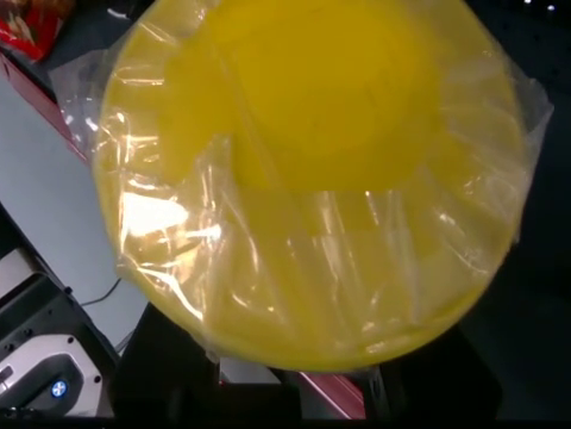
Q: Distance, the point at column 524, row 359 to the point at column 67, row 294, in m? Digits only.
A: 0.498
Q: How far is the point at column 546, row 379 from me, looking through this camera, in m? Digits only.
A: 0.251
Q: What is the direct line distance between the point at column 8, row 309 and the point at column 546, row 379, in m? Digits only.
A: 0.552
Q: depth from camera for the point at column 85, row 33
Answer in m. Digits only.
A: 0.459
